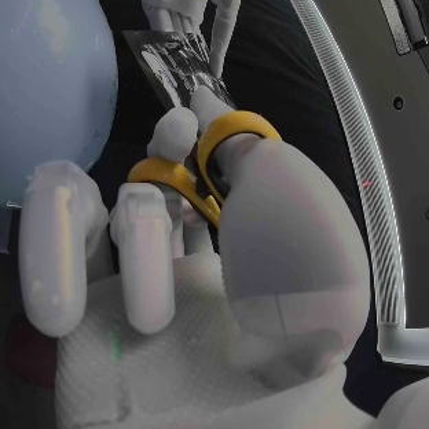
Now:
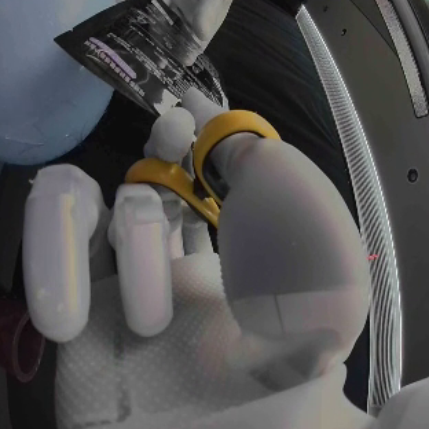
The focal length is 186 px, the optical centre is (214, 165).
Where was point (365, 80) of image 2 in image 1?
[343, 12]
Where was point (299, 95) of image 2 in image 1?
[278, 36]
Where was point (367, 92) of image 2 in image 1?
[347, 24]
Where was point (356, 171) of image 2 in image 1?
[343, 103]
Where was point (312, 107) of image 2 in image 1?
[293, 46]
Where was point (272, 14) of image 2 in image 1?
out of view
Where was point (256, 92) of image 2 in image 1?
[235, 42]
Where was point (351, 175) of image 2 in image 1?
[338, 107]
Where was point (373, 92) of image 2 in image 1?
[353, 24]
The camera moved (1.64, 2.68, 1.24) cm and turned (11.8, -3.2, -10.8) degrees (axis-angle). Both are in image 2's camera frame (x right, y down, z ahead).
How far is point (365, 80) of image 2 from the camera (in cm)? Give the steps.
In image 1: (343, 12)
Lens distortion: too large to triangulate
Estimated depth ≈ 124.0 cm
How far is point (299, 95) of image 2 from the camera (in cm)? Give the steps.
In image 1: (278, 36)
Lens distortion: too large to triangulate
Estimated depth ≈ 138.0 cm
